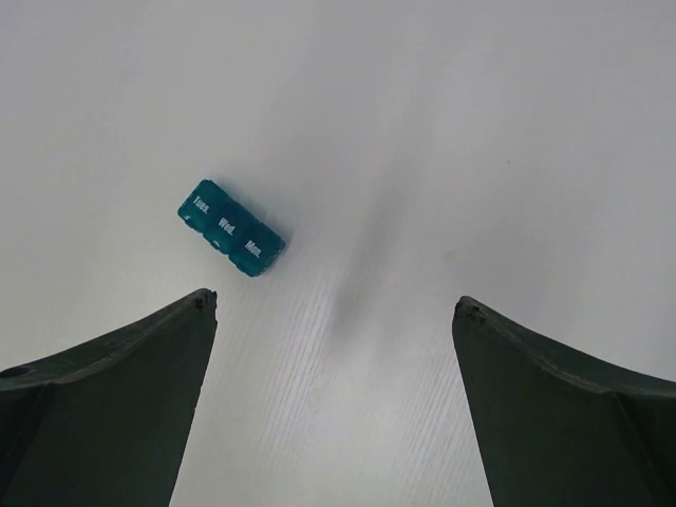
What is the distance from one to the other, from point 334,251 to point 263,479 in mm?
193

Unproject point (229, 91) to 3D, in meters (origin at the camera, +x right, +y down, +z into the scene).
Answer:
(-0.098, -0.144, 0.366)

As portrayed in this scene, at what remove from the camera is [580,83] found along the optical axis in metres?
0.33

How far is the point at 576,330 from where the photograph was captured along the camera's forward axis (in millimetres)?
318

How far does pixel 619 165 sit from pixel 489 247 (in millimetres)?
122

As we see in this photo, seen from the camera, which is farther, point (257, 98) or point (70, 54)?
point (70, 54)

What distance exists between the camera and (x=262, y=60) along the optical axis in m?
0.36

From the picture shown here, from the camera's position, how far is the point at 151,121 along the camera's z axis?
372 millimetres

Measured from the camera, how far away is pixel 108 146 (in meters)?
0.38

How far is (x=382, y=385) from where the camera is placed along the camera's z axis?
33.0 cm

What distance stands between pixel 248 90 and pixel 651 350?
38.8 cm

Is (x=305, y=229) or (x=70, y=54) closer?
(x=305, y=229)

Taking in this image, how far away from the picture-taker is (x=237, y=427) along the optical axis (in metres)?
0.34

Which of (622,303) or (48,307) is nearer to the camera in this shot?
(622,303)

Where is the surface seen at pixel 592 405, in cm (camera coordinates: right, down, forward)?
(4.0, 2.4, 6.5)

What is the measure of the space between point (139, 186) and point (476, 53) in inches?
12.37

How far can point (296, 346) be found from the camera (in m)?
0.34

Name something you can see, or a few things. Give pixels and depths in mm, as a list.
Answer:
- containers (229, 226): 332 mm
